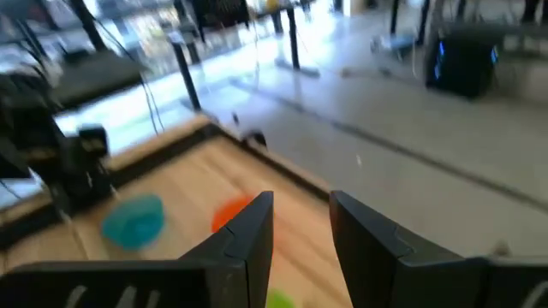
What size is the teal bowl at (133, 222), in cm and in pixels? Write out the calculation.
Physical span ≈ 12.7 cm
Edges: (108, 240), (163, 207)
Span in the image = √((163 − 108)² + (240 − 207)²) = 64 px
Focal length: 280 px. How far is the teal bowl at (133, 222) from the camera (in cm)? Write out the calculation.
Depth = focal length × physical span / span in the image = 280 × 12.7 / 64 = 55.6 cm
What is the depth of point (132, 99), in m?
3.378
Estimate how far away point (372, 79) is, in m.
3.121
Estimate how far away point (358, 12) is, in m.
5.378
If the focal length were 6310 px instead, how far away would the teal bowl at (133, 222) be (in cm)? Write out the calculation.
Depth = focal length × physical span / span in the image = 6310 × 12.7 / 64 = 1252.1 cm
